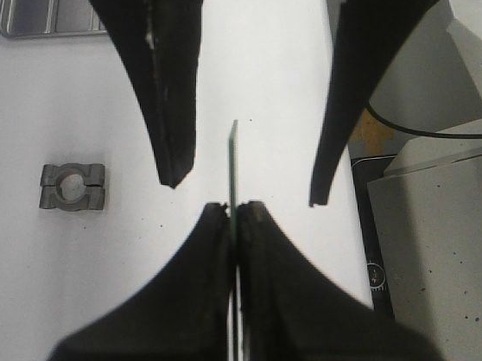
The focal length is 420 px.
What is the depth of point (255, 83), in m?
0.395
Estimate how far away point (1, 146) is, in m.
0.386
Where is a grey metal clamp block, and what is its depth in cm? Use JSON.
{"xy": [91, 173], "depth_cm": 36.2}
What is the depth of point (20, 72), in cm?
41.0
